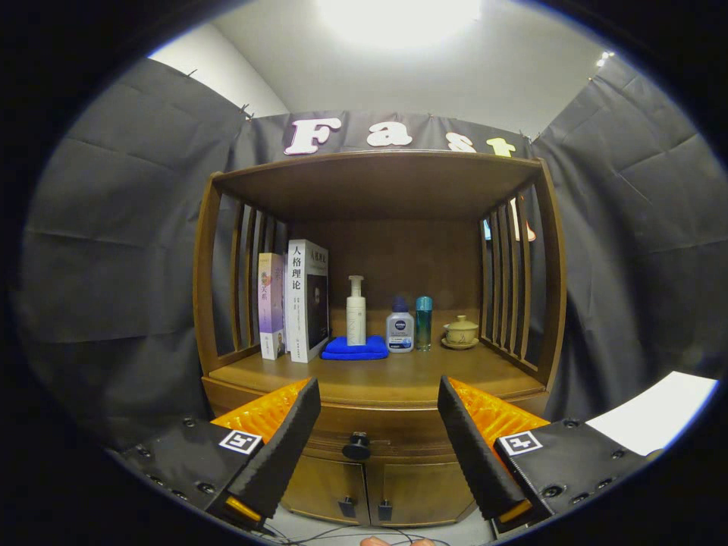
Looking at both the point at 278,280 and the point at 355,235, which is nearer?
the point at 278,280

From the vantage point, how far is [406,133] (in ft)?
3.74

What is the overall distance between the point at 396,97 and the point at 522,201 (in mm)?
1785

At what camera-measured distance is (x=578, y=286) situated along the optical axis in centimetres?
76.4

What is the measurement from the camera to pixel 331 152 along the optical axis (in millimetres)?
1140

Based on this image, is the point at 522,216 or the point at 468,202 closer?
the point at 522,216

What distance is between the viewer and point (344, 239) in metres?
0.67

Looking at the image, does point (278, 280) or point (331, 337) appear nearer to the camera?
point (278, 280)

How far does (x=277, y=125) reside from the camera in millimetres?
1154

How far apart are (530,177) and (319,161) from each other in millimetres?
352

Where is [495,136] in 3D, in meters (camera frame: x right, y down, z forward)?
(0.792, -1.000, 1.172)

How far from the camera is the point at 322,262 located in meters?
0.56

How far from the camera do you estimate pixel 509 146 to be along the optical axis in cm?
116.2

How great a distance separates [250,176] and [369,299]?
440 mm

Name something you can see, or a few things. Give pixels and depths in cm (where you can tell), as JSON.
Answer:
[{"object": "countertop", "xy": [380, 375], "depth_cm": 38.1}, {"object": "wooden cabinet", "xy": [380, 455], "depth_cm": 25.5}, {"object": "white pump bottle", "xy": [356, 310], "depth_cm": 53.6}, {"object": "small clear bottle", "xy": [400, 325]}, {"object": "lidded ceramic cup", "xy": [461, 331], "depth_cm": 49.9}, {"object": "folded blue cloth", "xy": [355, 349], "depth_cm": 47.4}]

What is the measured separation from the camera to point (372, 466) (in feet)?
0.83

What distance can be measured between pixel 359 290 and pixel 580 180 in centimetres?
137.1

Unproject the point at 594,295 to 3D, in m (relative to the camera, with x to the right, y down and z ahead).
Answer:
(0.972, 0.097, 0.713)
